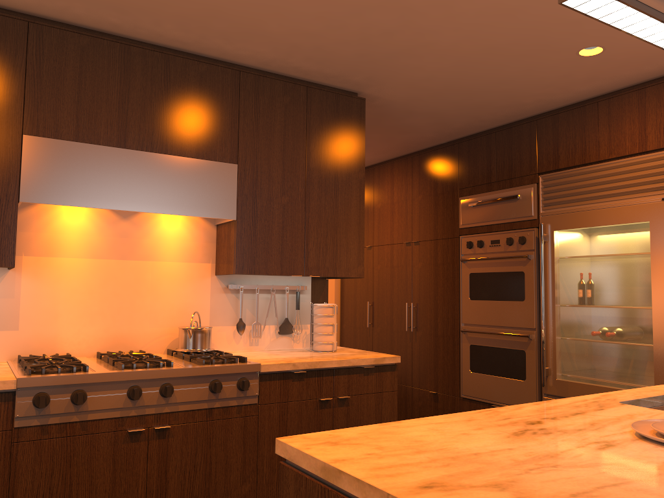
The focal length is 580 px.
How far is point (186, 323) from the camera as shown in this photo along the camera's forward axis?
3.36 meters

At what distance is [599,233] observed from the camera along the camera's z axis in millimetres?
3696

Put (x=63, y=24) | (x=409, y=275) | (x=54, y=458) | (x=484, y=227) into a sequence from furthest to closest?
1. (x=409, y=275)
2. (x=484, y=227)
3. (x=63, y=24)
4. (x=54, y=458)

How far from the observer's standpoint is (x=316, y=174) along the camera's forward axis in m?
3.53

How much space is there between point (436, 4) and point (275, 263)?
5.31ft

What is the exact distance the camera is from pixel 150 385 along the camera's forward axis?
258 centimetres

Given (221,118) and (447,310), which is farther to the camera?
(447,310)

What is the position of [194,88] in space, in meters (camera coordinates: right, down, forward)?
(-0.75, -0.88, 3.15)

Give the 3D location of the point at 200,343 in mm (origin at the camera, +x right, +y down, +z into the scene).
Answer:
(-719, 520, 3148)

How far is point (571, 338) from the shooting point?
383cm

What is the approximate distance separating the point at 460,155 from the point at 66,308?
10.6 ft

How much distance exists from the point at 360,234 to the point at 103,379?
181cm

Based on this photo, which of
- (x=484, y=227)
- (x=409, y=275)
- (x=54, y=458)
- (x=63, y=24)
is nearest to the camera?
(x=54, y=458)

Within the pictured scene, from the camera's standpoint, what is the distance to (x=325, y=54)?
125 inches

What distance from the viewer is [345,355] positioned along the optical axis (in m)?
3.36

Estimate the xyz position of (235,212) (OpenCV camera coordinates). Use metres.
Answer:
(-0.54, -0.21, 3.23)

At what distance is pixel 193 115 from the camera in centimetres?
314

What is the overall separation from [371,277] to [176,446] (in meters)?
3.36

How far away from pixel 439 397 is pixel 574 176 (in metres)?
2.12

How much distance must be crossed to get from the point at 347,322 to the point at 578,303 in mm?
2746

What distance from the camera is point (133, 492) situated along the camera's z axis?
8.30ft

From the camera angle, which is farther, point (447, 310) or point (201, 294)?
point (447, 310)
